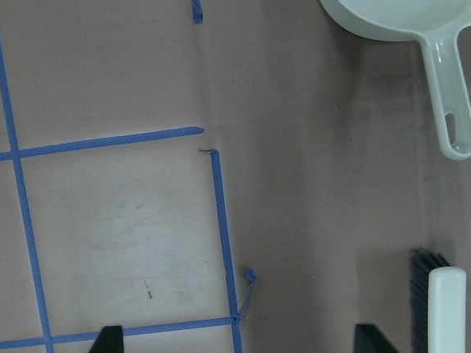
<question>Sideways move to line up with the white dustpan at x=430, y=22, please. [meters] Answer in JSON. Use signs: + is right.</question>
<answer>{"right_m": 0.235}</answer>
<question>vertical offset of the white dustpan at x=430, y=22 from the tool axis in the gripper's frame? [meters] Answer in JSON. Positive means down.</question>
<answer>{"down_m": -0.225}</answer>
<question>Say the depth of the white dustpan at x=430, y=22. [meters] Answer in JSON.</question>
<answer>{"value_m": 0.430}</answer>
